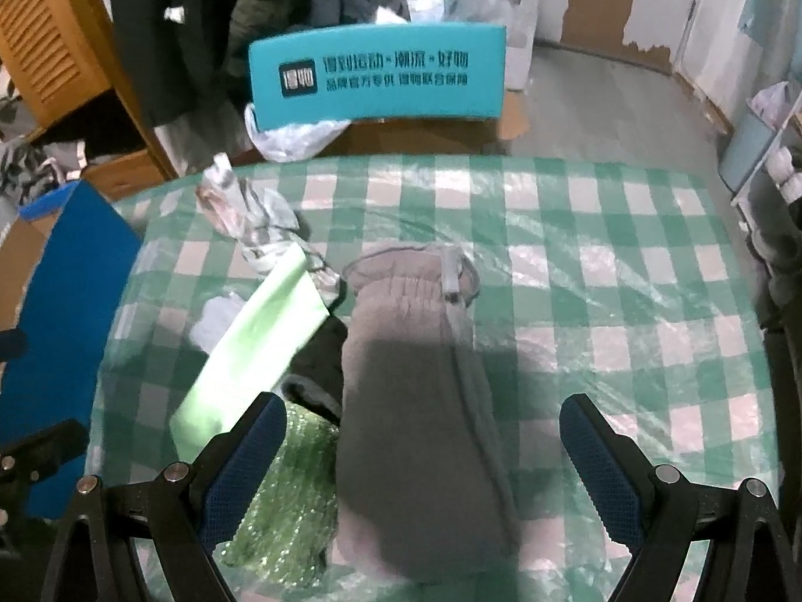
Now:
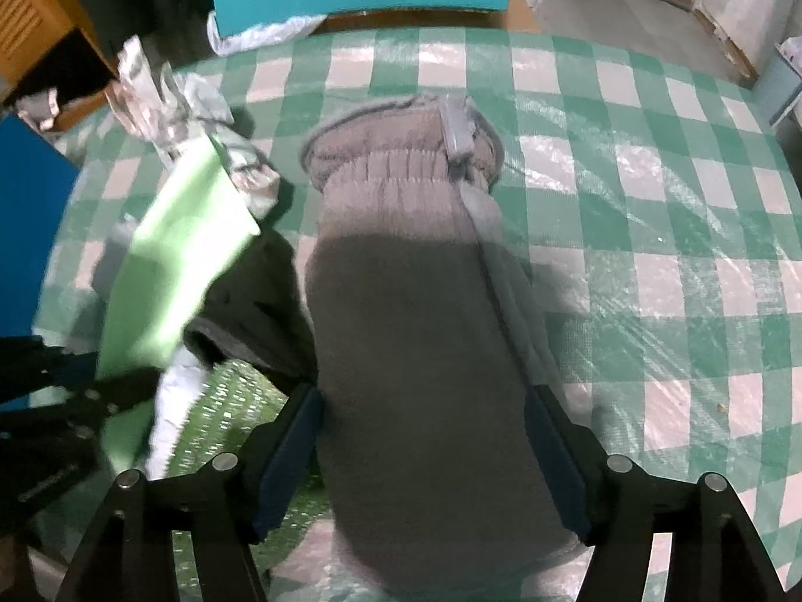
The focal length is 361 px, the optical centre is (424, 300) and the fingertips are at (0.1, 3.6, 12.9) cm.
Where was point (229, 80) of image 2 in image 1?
[284, 186]
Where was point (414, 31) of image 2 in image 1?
[431, 158]
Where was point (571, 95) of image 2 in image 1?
[547, 209]
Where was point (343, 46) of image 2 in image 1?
[377, 169]
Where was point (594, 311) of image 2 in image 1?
[561, 370]
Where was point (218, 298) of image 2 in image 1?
[306, 363]
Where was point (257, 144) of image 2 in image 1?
[316, 247]
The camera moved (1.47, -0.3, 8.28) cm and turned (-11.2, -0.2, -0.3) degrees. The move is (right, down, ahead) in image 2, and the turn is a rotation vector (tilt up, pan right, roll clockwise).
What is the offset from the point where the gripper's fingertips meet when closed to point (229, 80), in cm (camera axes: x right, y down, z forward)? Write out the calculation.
In image 1: (284, 186)
Lens distortion: too large to triangulate
Estimated depth: about 20.1 cm
Right of the camera: about -14.4 cm
Down from the camera: about -16.3 cm
Offset = (right, down, depth) - fingertips = (-14.4, -16.3, 20.1) - (0.1, 3.6, 12.9) = (-14.5, -19.9, 7.2) cm
Between the fingers? no
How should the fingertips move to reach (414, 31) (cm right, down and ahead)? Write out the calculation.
In image 1: (431, 158)
Lens distortion: too large to triangulate
Estimated depth: about 19.2 cm
Right of the camera: about -0.7 cm
Down from the camera: about -18.0 cm
Offset = (right, down, depth) - fingertips = (-0.7, -18.0, 19.2) - (0.1, 3.6, 12.9) = (-0.8, -21.6, 6.3) cm
Between the fingers? no
